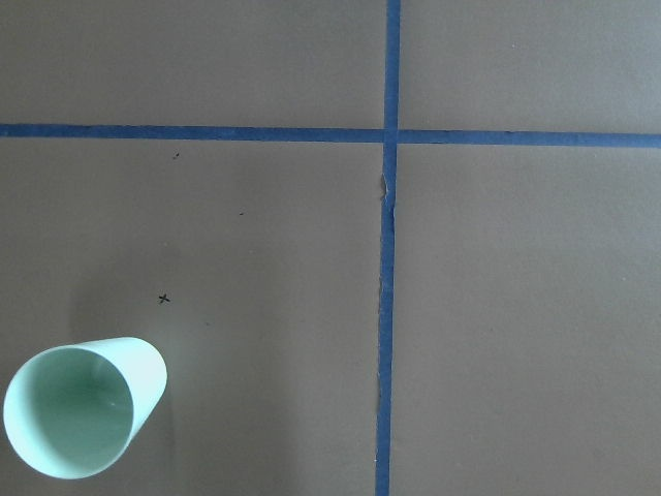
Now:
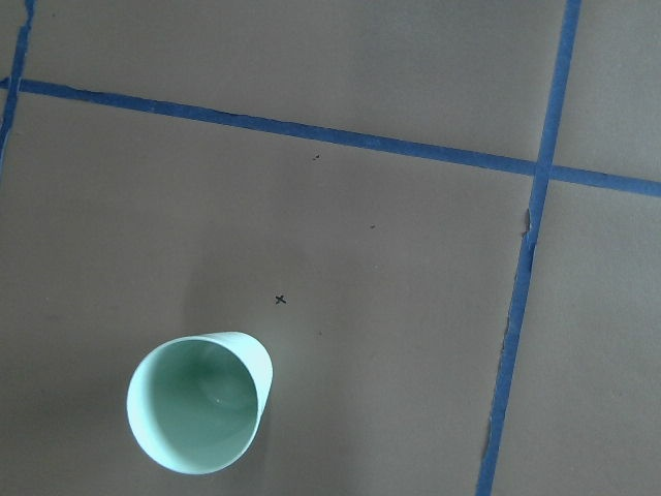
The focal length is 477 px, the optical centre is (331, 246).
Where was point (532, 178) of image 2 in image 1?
[382, 145]
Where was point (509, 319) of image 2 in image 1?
[381, 279]
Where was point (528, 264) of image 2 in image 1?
[390, 225]
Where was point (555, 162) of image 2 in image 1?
[400, 127]
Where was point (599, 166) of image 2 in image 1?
[440, 125]
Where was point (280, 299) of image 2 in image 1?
[163, 298]
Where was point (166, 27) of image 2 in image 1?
[7, 49]
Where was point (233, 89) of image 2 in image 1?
[84, 101]
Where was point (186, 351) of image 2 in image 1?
[72, 363]
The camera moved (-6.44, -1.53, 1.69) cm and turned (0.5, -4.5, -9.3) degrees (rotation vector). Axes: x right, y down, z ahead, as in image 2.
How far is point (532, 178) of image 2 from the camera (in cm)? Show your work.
Same point in image 1: (382, 145)
Lens distortion: small
Corrected for the turn = (382, 145) rotated by (-0.5, 4.5, 9.3) degrees = (436, 161)
Shift in x = 436 - 532 = -96 px
Pixels from centre = 436 - 331 = 105 px
Depth = (focal length * move right - pixels from centre * move ahead) / shift = (477 * (-6.44) - 105 * 1.69) / (-96) = (-3071.88 - 177.45) / (-96) = -3249.33 / (-96) = 33.8 cm
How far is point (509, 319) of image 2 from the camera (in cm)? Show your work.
Same point in image 1: (381, 279)
Lens distortion: small
Corrected for the turn = (381, 279) rotated by (-0.5, 4.5, 9.3) degrees = (413, 294)
Shift in x = 413 - 509 = -96 px
Pixels from centre = 413 - 331 = 82 px
Depth = (focal length * move right - pixels from centre * move ahead) / shift = (477 * (-6.44) - 82 * 1.69) / (-96) = (-3071.88 - 138.58) / (-96) = -3210.46 / (-96) = 33.4 cm
